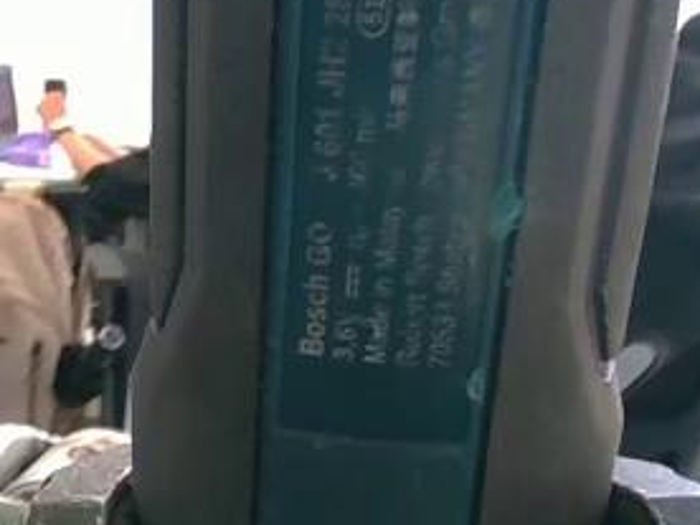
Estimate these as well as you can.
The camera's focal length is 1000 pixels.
farther target (the surface at (374, 475), the surface at (59, 318)): surface at (59, 318)
the surface at (564, 57) camera depth (centimeters): 6.4
the surface at (31, 346) distance from viewpoint (centimeters): 119.7
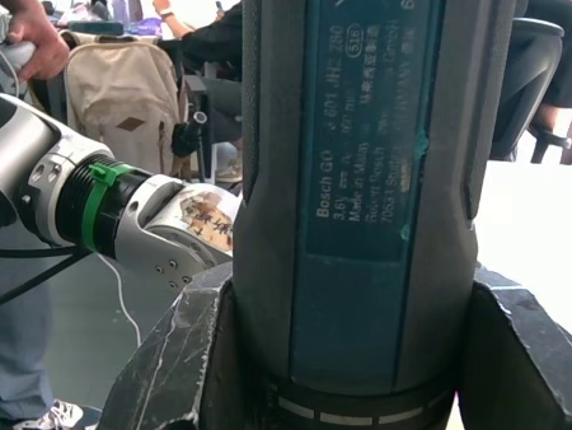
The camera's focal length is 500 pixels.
farther target (the surface at (126, 197), the surface at (539, 309)): surface at (126, 197)
the surface at (97, 99) camera depth (centimeters): 118.8
the surface at (380, 308) distance from viewpoint (centimeters): 6.7
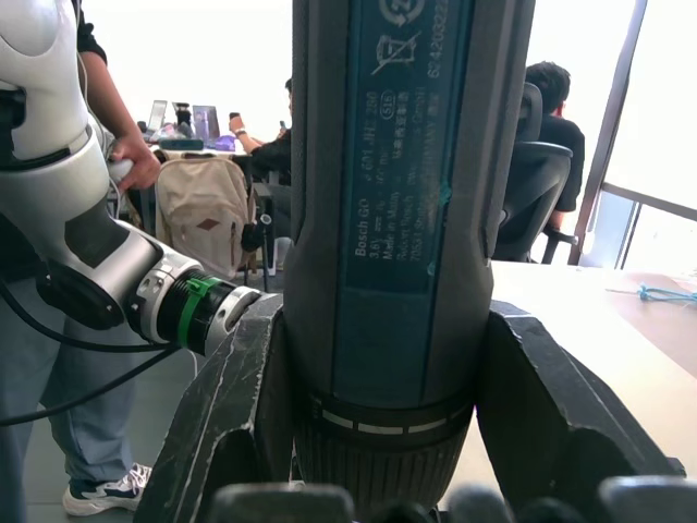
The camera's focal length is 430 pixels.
farther target (the surface at (46, 126), the surface at (432, 497)): surface at (46, 126)
the surface at (93, 199) camera depth (centimeters): 27.7
the surface at (613, 300) distance from viewpoint (centimeters): 58.8
